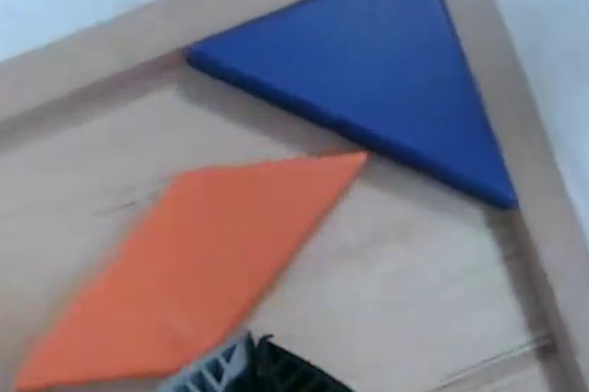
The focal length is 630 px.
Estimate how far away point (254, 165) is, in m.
0.119
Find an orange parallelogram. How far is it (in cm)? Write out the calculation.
Pixel: (188, 265)
Endpoints: (136, 224), (244, 319)
Apparent size = √((244 − 136)² + (319 − 224)²) = 144 px
Real size ≈ 2.7 cm
Distance from the camera = focal length × real size / apparent size = 630 × 2.7 / 144 = 11.8 cm
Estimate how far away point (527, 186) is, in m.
0.122
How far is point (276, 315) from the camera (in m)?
0.122
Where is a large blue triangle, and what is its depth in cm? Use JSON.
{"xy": [369, 61], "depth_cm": 11.5}
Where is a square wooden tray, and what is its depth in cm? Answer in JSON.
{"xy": [547, 274], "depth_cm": 12.3}
